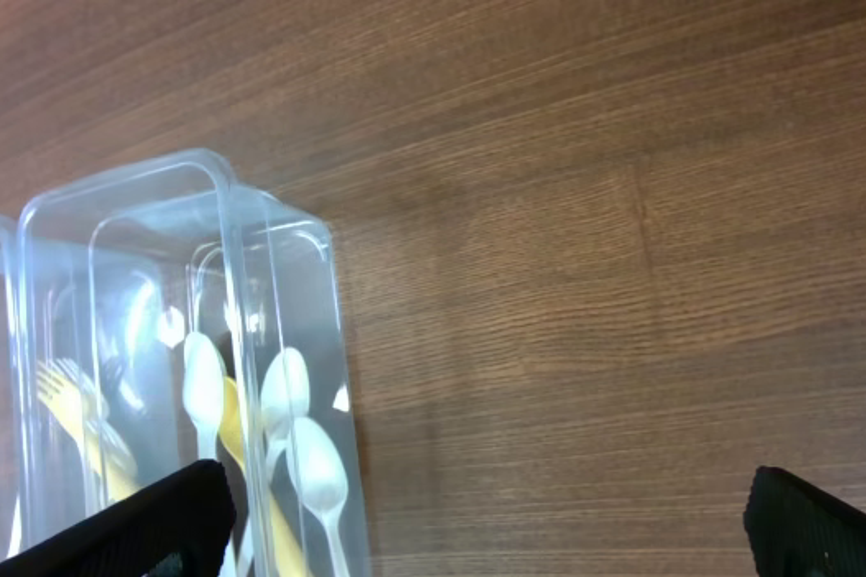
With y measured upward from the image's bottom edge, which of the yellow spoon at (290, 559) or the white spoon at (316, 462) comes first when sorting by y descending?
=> the white spoon
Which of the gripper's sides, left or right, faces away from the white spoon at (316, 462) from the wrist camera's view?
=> right
